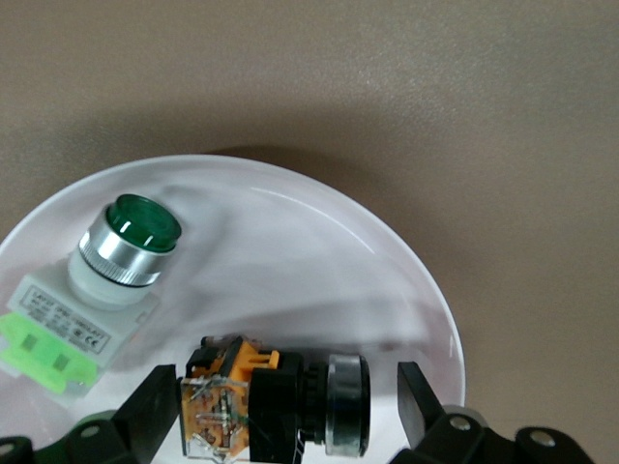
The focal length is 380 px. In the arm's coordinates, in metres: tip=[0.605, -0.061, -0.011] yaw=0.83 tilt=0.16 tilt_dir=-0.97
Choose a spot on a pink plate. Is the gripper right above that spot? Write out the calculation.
Pink plate: at (319, 251)
Spot straight below the gripper: (287, 369)
Gap right in the picture ≈ 0.015 m
Gap up in the picture ≈ 0.057 m
Picture right, in the arm's axes = (cos(yaw), sin(yaw)) = (cos(0.83), sin(0.83)) = (0.675, 0.738)
Picture up, in the arm's axes = (-sin(yaw), cos(yaw)) = (-0.738, 0.675)
Move = gap right · picture right + gap up · picture up = 0.015 · (0.675, 0.738) + 0.057 · (-0.738, 0.675) = (-0.032, 0.050) m
New position = tip + move = (0.605, -0.061) + (-0.032, 0.050) = (0.573, -0.011) m
Length of the move = √((-0.032)² + 0.050²) = 0.059 m
Lined up (within 0.02 m)? 0.059 ≥ 0.02, so no
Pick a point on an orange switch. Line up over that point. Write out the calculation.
Orange switch: at (276, 406)
Spot straight below the gripper: (287, 369)
Gap right in the picture ≈ 0.000 m
Gap up in the picture ≈ 0.011 m (measured in the arm's xy plane; from this camera angle, the point appears below the landing spot)
Picture right, in the arm's axes = (cos(yaw), sin(yaw)) = (cos(0.83), sin(0.83)) = (0.675, 0.738)
Picture up, in the arm's axes = (-sin(yaw), cos(yaw)) = (-0.738, 0.675)
Move = gap right · picture right + gap up · picture up = 0.000 · (0.675, 0.738) + 0.011 · (-0.738, 0.675) = (-0.008, 0.007) m
New position = tip + move = (0.605, -0.061) + (-0.008, 0.007) = (0.597, -0.054) m
Length of the move = √((-0.008)² + 0.007²) = 0.011 m
Lined up before the move (within 0.02 m)? 0.011 < 0.02, so yes
